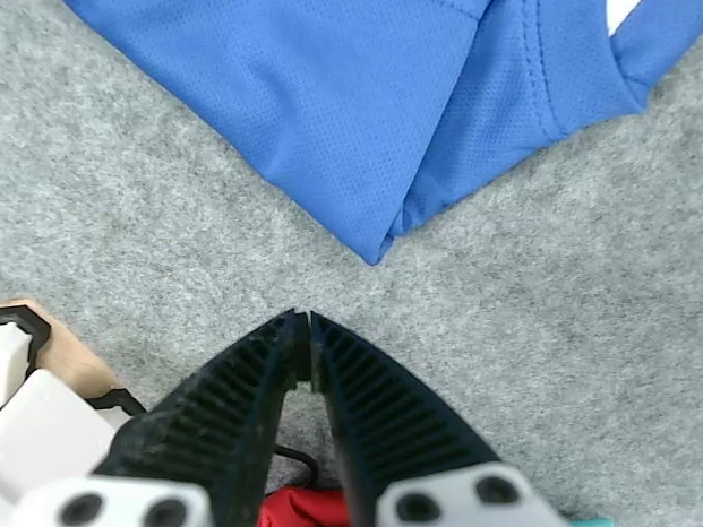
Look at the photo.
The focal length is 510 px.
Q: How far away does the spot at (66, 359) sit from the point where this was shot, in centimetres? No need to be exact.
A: 22 centimetres.
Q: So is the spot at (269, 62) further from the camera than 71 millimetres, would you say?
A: Yes.
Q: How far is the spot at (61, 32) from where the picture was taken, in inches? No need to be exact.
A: 6 inches.
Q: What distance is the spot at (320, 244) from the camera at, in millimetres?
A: 191 millimetres.
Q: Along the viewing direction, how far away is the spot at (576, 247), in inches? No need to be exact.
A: 7 inches.
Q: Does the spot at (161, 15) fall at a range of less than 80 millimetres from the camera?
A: No.
